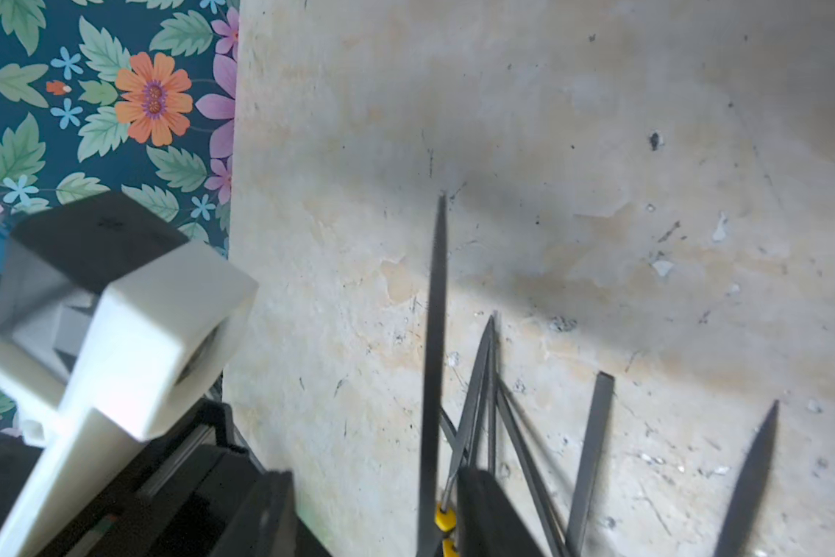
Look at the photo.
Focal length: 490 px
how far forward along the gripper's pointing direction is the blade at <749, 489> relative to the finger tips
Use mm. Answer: 53 millimetres
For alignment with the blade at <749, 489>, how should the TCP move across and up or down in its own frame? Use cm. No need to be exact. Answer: right by 13 centimetres, down by 7 centimetres
